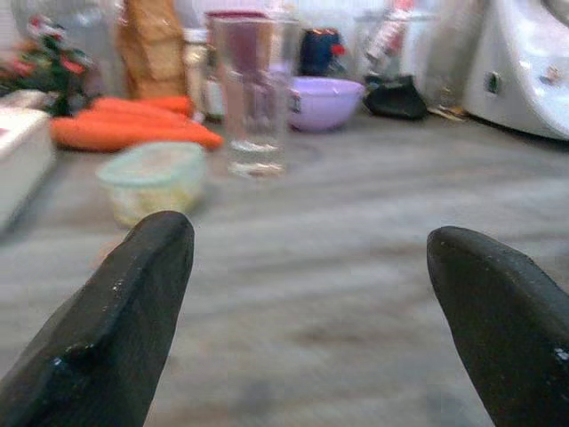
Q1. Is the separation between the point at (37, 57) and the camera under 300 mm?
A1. no

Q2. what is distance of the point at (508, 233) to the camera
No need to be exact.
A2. ~280 mm

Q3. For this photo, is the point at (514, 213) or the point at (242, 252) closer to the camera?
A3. the point at (242, 252)

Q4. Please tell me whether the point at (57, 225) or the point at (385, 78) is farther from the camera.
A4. the point at (385, 78)

